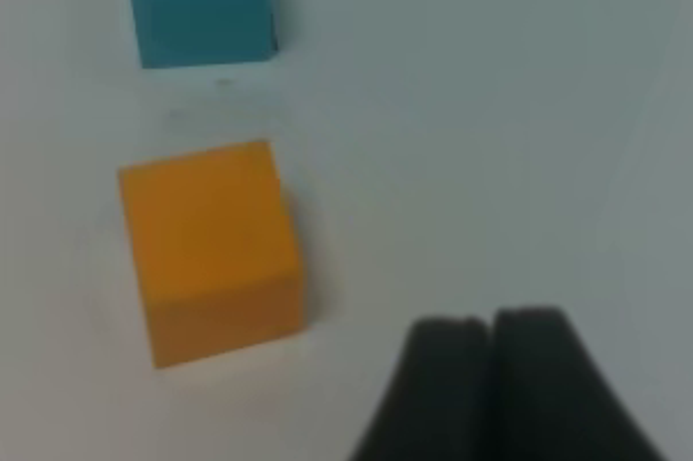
> the small plain orange cube at (221,271) how wide
Give it in cm. Write numbers in words.
four centimetres
> What's the depth of the small plain orange cube at (221,271) in this frame, in cm? Write numbers in words.
thirty-five centimetres
